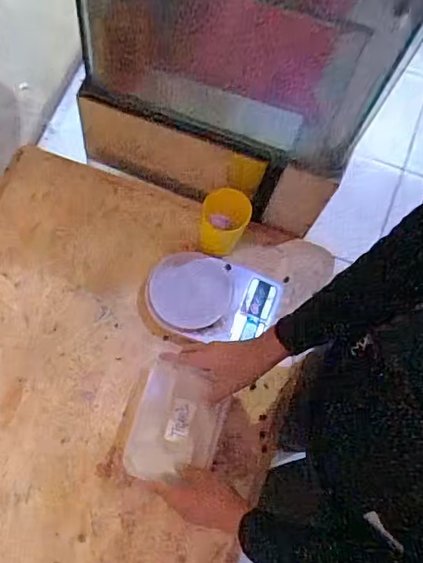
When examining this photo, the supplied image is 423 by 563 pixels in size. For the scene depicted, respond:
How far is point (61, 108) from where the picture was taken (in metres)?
1.69

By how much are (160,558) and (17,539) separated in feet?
0.68

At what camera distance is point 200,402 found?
0.67 meters

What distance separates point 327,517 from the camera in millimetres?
508

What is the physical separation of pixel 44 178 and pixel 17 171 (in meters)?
0.05

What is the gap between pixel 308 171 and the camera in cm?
73.2

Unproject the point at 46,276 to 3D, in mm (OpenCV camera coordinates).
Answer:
(-271, -5, 750)

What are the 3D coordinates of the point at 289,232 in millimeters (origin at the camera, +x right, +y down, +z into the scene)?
(117, -70, 835)

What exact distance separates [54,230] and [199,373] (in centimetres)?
34.6

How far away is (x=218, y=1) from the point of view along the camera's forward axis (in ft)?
2.21

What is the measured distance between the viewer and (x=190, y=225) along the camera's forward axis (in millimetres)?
832

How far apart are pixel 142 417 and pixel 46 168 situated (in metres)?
0.47

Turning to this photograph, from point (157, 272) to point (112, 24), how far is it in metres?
0.33

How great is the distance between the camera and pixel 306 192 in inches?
30.07

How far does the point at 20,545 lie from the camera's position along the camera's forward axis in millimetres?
589

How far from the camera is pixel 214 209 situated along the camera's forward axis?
70.7cm

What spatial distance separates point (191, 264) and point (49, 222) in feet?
0.83

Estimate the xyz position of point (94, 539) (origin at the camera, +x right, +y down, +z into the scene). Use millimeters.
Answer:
(-165, 369, 608)
